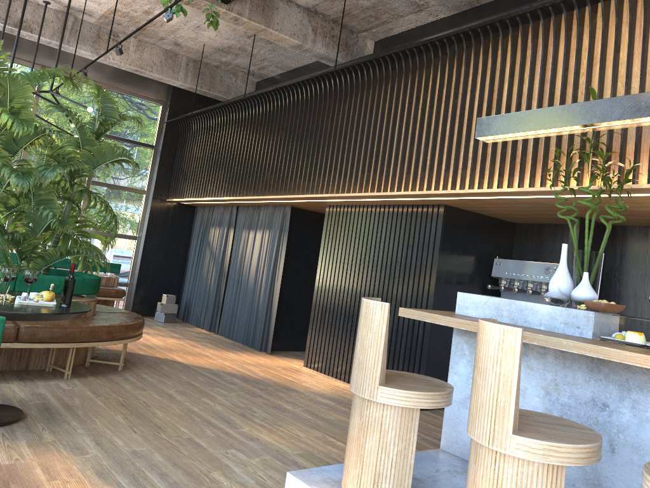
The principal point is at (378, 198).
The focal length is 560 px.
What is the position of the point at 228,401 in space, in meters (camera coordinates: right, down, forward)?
(-1.29, 1.75, 4.85)

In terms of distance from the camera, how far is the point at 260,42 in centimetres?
850

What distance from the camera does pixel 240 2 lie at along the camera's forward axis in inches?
258

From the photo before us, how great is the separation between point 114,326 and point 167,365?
102cm

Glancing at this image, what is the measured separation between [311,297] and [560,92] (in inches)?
202

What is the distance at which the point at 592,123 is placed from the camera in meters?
3.41

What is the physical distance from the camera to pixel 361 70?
6262mm

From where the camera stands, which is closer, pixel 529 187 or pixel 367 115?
pixel 529 187

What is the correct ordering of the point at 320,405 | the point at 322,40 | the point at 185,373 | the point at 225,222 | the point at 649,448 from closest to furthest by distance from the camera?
1. the point at 649,448
2. the point at 320,405
3. the point at 185,373
4. the point at 322,40
5. the point at 225,222

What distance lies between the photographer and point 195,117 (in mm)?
9590

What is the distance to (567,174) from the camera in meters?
3.87

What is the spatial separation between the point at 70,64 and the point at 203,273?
400cm

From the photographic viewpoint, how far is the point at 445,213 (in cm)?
572

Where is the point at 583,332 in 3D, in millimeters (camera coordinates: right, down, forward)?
(1168, 761, 3208)

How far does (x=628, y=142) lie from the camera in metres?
3.91

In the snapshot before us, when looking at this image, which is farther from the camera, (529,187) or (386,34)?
(386,34)

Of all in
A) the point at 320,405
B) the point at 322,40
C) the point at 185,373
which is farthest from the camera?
the point at 322,40

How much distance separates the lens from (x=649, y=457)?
2833mm

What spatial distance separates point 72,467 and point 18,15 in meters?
7.23

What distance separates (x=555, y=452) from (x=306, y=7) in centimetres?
625

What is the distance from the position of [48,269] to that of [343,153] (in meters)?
3.34

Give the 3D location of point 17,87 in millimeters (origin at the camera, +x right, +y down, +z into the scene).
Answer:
(-3470, -1069, 5410)

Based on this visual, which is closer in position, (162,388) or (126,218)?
(162,388)
